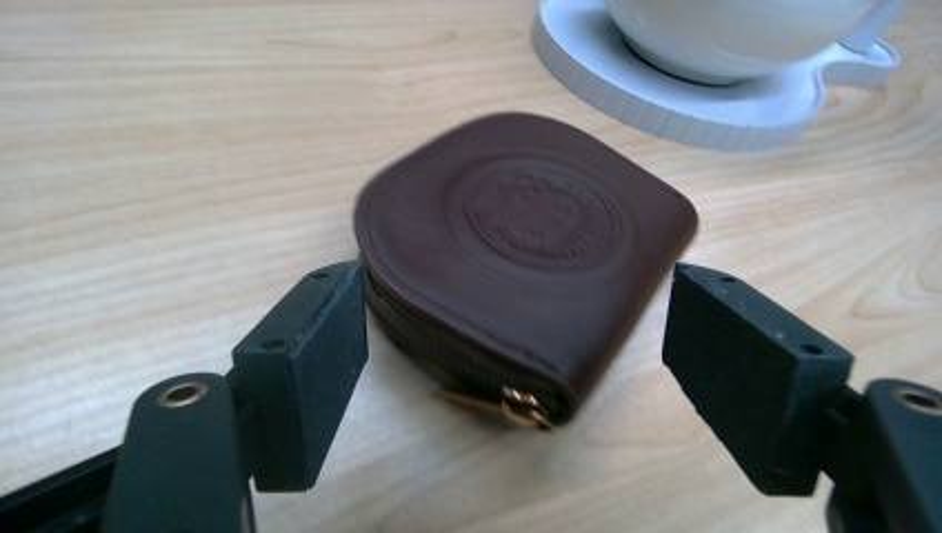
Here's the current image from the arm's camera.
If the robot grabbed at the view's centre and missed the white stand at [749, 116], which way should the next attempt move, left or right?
right
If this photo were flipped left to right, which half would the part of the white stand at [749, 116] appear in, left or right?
left
